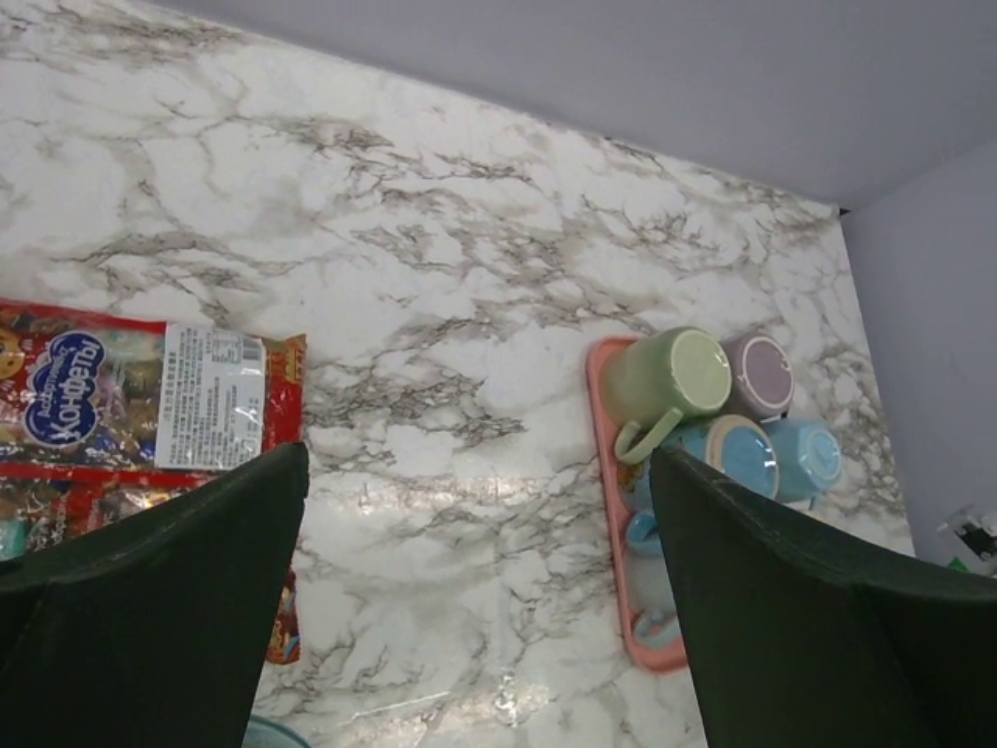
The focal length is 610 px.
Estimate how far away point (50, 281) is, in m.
0.390
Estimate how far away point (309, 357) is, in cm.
45.9
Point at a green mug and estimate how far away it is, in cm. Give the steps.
Location: (670, 377)
Edges: (613, 418), (720, 348)
Apparent size = √((720 − 613)² + (418 − 348)²) = 128 px
Actual size ≈ 11.4 cm
Depth = focal length × actual size ÷ apparent size = 610 × 11.4 ÷ 128 = 54.3 cm
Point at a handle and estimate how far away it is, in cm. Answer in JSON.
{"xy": [628, 452], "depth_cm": 53.4}
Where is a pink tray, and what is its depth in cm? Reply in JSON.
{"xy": [659, 661], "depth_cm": 53.7}
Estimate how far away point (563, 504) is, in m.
0.534
